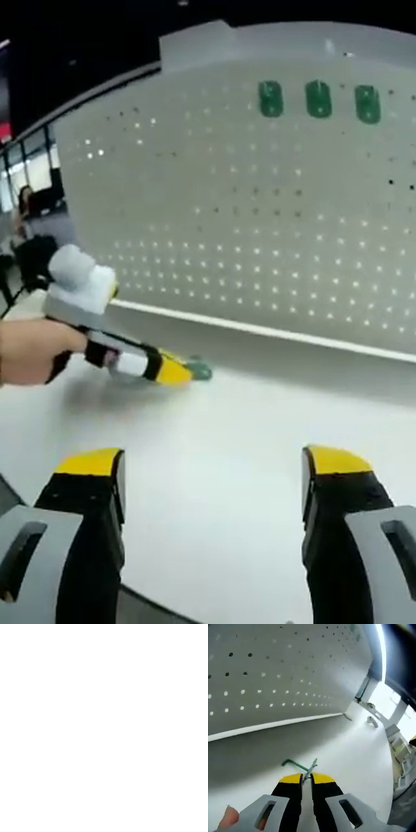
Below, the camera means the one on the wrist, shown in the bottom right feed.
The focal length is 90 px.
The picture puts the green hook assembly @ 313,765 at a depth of fourteen centimetres.
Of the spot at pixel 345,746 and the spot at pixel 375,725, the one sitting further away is the spot at pixel 375,725.
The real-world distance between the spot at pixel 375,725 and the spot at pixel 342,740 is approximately sixty centimetres.
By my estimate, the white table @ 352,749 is twenty-three centimetres from the camera.
